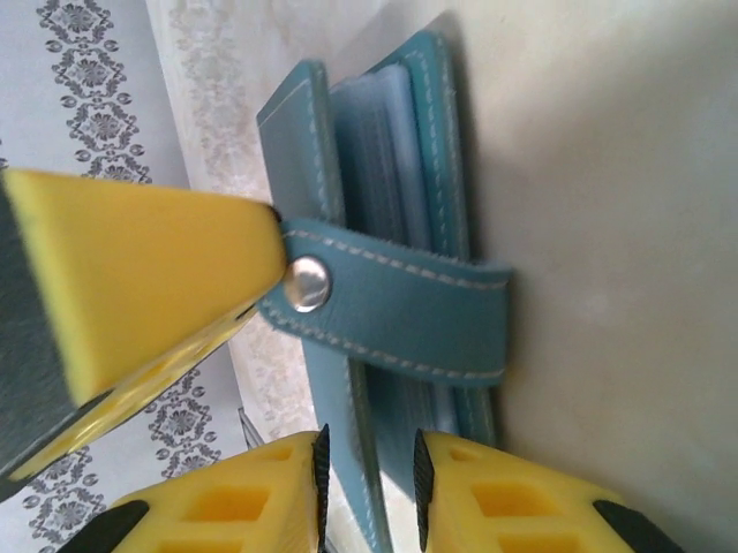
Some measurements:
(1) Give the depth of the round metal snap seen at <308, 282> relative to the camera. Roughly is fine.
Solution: 0.08 metres
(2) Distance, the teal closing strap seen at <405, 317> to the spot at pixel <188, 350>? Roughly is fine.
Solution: 0.04 metres
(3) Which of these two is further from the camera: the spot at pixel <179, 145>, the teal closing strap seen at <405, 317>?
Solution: the spot at pixel <179, 145>
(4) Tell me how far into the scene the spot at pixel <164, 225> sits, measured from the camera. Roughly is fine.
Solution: 0.07 metres
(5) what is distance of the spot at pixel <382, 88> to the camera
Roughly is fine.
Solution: 0.08 metres
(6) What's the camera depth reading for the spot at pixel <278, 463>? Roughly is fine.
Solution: 0.08 metres
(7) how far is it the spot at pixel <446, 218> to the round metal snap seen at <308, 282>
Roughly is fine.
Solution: 0.03 metres
